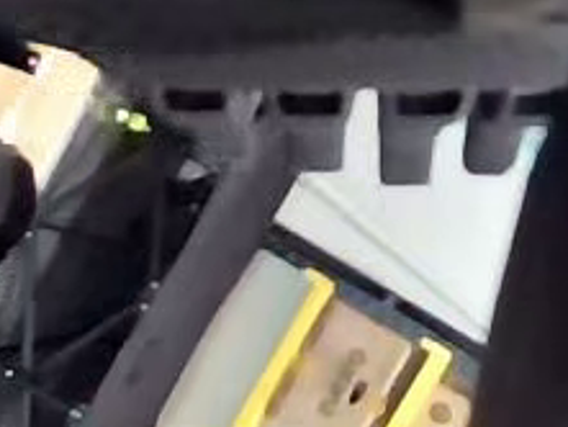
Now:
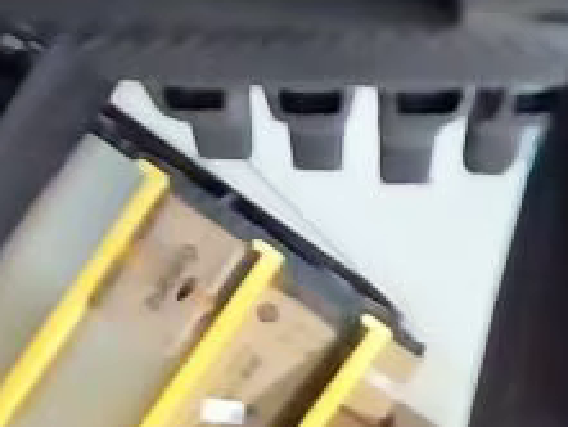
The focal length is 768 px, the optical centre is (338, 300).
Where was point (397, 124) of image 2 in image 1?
on the gripper
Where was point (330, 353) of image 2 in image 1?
out of view
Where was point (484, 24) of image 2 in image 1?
on the gripper
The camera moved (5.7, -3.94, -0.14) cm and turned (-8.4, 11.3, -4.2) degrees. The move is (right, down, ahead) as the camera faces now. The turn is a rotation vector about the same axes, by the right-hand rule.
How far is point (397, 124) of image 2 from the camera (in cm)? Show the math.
Match in image 1: it moves with the camera, so can't triangulate
Depth ≈ 11.1 cm
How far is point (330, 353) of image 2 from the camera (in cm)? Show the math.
Match in image 1: out of view, so can't triangulate
Depth ≈ 216.0 cm
